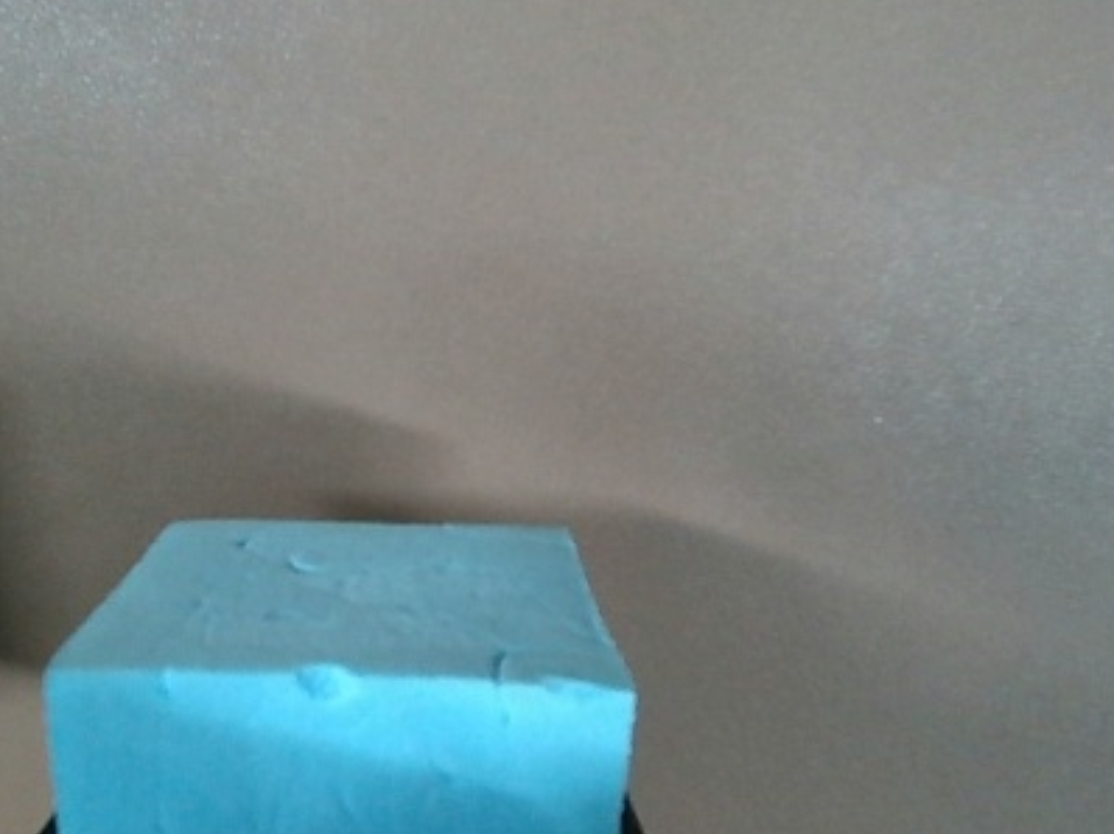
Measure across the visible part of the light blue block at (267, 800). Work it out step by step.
Real size ~ 5.9 cm
Endpoints: (60, 800), (619, 800)
Apparent size = 619 - 60 = 559 px
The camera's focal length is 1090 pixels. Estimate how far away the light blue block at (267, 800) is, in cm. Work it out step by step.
Distance = focal length * real size / apparent size = 1090 * 5.9 / 559 = 11.5 cm
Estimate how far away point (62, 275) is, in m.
0.208
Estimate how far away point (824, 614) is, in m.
0.213
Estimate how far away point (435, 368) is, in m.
0.207
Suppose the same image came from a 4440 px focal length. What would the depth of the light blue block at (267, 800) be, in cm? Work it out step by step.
Distance = focal length * real size / apparent size = 4440 * 5.9 / 559 = 46.9 cm
